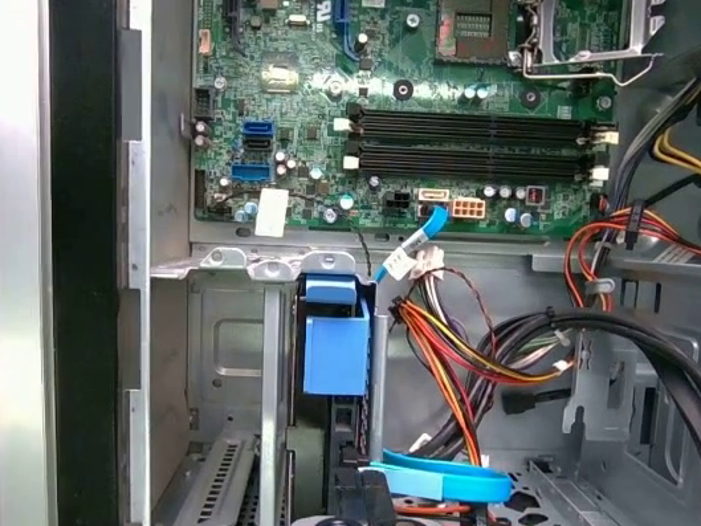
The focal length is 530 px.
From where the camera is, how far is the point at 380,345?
18.6 centimetres

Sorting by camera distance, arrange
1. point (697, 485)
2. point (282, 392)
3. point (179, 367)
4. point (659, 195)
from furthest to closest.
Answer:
point (659, 195)
point (179, 367)
point (697, 485)
point (282, 392)

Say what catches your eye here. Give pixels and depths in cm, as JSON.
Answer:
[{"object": "disk", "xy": [337, 351], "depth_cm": 17.3}]

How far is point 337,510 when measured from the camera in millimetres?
146

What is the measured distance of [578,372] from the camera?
0.923 ft

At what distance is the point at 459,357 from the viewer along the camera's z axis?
264 mm

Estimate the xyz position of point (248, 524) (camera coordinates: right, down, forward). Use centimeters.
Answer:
(-4.7, 12.0, 23.2)

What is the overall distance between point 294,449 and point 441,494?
55 mm

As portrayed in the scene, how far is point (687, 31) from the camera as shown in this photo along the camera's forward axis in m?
0.28

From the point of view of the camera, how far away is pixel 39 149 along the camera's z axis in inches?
5.77

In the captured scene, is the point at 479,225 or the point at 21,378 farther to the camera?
the point at 479,225

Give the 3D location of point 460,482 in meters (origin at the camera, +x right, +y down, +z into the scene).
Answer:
(0.039, 0.078, 0.182)

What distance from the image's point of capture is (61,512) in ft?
0.51

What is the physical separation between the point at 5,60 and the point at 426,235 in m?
0.19

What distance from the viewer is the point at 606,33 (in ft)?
1.04

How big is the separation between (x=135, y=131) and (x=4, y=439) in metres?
0.10

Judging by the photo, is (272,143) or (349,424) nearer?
(349,424)

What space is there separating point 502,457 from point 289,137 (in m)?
0.24
